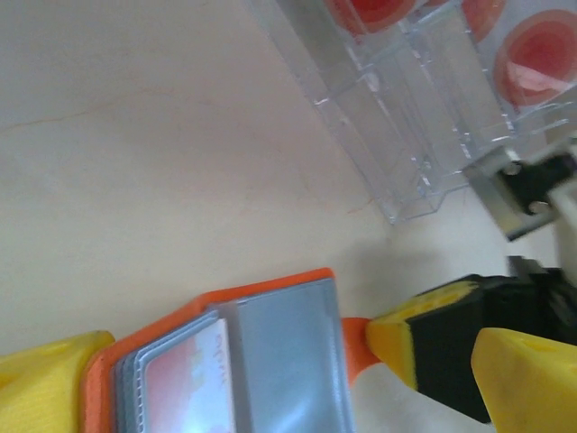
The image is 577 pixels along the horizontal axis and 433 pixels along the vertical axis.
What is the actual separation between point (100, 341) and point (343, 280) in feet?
0.48

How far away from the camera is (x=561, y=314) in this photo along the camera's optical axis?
14.2cm

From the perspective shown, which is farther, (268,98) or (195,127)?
(268,98)

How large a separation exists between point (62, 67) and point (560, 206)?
0.20 m

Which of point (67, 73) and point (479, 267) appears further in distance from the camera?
point (479, 267)

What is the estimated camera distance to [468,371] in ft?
0.53

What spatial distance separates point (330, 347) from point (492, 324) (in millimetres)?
77

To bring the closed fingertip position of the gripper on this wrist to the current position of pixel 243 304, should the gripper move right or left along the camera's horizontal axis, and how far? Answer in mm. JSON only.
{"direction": "left", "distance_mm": 21}

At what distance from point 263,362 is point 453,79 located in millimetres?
202

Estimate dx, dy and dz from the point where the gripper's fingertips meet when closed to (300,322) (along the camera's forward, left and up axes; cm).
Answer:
(8.0, -0.4, -1.7)

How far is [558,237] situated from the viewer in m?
0.15

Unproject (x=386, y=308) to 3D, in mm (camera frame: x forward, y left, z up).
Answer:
(235, -65, -61)

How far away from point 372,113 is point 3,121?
7.90 inches

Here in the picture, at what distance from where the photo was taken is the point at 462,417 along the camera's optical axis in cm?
27.8

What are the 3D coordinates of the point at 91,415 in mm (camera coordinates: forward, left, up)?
(83, 47, -47)

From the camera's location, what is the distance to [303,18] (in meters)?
0.21

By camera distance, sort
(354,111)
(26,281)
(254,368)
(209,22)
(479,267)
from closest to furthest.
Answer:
(26,281), (254,368), (209,22), (354,111), (479,267)

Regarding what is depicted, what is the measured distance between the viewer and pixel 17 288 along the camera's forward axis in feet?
0.37

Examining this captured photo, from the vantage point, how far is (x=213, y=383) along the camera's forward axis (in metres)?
0.14

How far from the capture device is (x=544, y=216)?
0.494 feet

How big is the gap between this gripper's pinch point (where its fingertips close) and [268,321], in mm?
69

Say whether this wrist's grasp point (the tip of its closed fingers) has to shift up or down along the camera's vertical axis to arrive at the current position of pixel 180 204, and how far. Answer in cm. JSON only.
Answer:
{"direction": "up", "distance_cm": 4.0}

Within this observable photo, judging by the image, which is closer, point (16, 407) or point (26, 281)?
point (16, 407)

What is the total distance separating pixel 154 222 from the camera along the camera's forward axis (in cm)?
14.4

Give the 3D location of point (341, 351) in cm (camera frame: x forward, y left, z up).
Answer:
(18.8, -2.8, -7.2)

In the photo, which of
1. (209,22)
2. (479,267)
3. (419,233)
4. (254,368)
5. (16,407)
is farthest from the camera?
(479,267)

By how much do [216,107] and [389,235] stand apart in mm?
146
